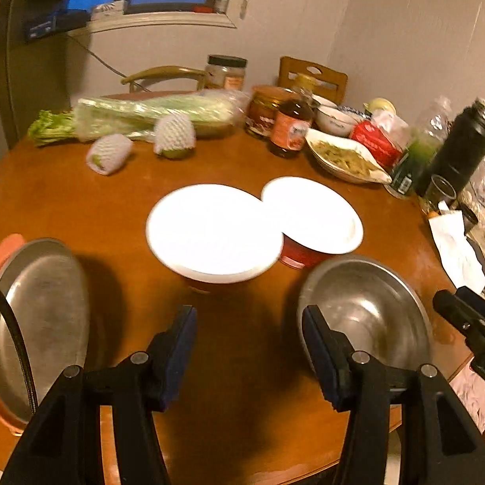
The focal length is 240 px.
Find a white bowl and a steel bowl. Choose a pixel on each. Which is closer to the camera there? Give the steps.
White bowl: at (209, 233), depth ≈ 19.9 cm
Steel bowl: at (363, 300), depth ≈ 23.0 cm
Compare the depths: 19.9 < 23.0
Closer to the camera: white bowl
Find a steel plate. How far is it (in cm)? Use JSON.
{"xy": [53, 272], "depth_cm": 14.1}
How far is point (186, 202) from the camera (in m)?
0.211
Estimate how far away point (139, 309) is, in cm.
18.7
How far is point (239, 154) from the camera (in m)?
0.381
